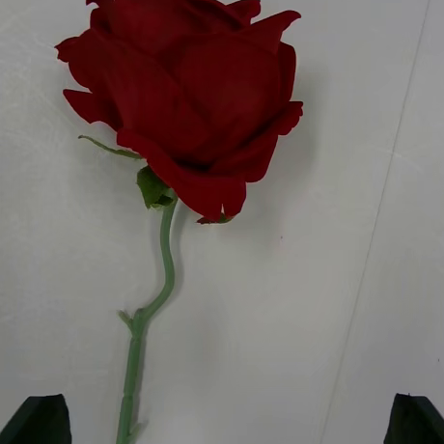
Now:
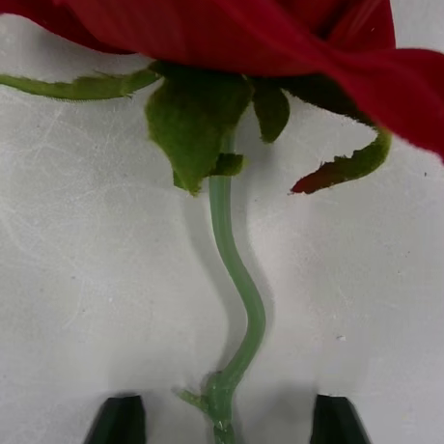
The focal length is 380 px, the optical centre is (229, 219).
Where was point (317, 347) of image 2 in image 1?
[199, 313]
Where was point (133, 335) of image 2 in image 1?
[106, 274]
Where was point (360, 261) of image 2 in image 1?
[235, 273]
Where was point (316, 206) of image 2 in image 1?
[219, 236]
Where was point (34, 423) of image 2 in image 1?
[39, 304]
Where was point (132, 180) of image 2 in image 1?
[131, 196]
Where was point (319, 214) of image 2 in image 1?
[219, 241]
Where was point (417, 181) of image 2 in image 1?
[276, 241]
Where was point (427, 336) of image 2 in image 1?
[262, 327]
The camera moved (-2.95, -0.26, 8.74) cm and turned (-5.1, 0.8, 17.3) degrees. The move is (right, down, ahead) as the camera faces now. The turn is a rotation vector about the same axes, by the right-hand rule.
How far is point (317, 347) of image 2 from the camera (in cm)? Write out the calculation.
In image 1: (199, 313)
Lens distortion: small
Without the rotation = (199, 313) rotated by (5.1, -0.8, -17.3) degrees = (218, 284)
Shift in x = 218 − 317 = -99 px
Pixels from centre = 218 − 229 = -11 px
Depth = (focal length × move right − pixels from centre × move ahead) / shift = (380 × (-2.95) − (-11) × 8.74) / (-99) = (-1121 − (-96.14)) / (-99) = -1024.86 / (-99) = 10.4 cm
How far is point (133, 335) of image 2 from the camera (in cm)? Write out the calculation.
In image 1: (106, 274)
Lens distortion: small
Without the rotation = (106, 274) rotated by (5.1, -0.8, -17.3) degrees = (119, 275)
Shift in y = 275 − 335 = -60 px
Pixels from centre = 275 − 219 = 56 px
Depth = (focal length × move down − pixels from centre × move ahead) / shift = (380 × (-0.26) − 56 × 8.74) / (-60) = (-98.8 − 489.44) / (-60) = -588.24 / (-60) = 9.8 cm
